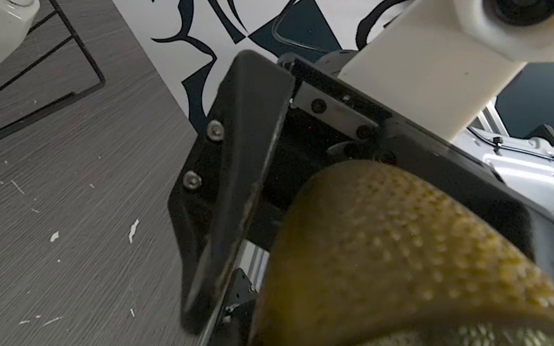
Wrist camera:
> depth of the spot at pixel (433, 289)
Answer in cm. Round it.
7 centimeters
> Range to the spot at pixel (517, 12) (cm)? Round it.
12 centimeters
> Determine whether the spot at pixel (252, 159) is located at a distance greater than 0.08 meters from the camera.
yes
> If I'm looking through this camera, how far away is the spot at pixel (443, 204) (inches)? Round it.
3 inches
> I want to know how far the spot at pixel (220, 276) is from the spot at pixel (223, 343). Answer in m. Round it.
0.02 meters
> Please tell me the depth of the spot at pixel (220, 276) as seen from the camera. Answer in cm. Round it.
10 centimeters
